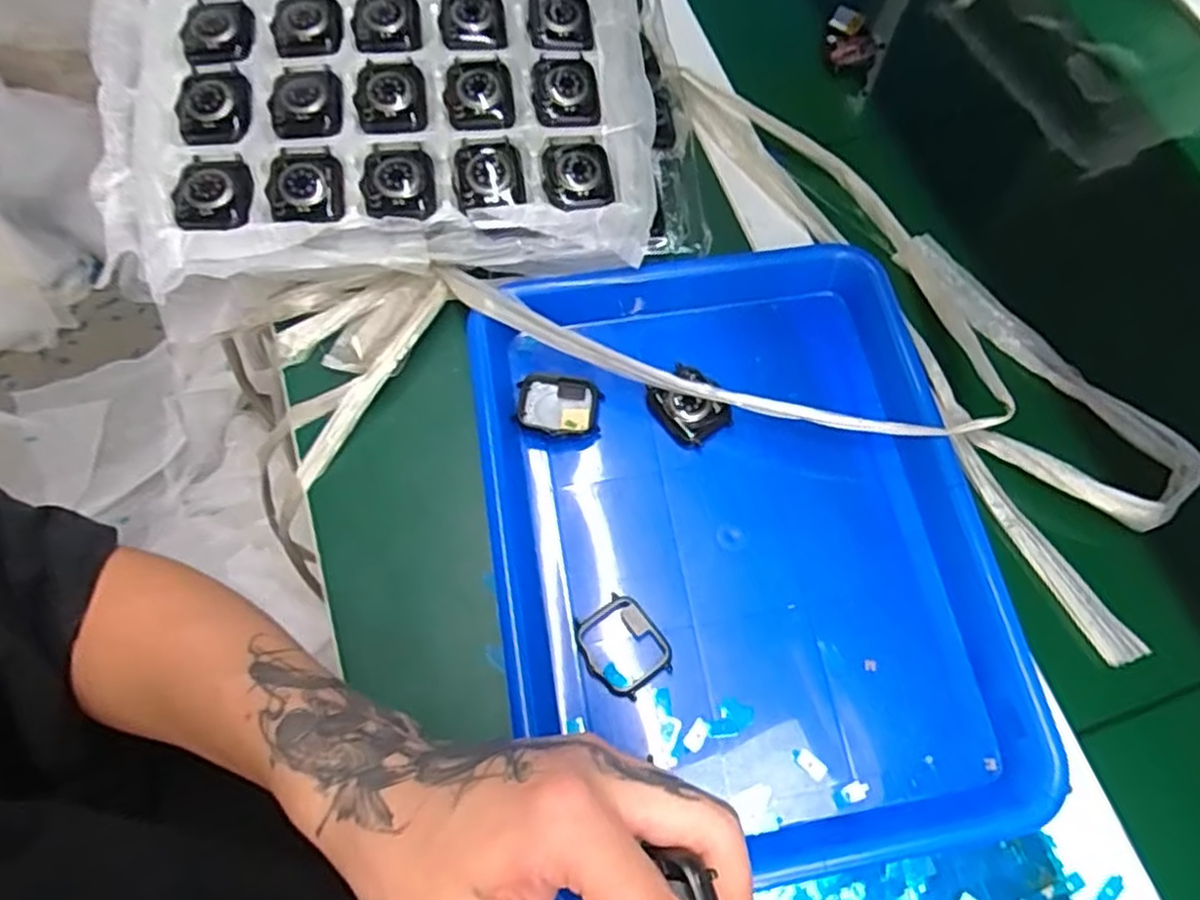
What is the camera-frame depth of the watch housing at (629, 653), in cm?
36.0
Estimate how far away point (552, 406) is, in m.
0.403
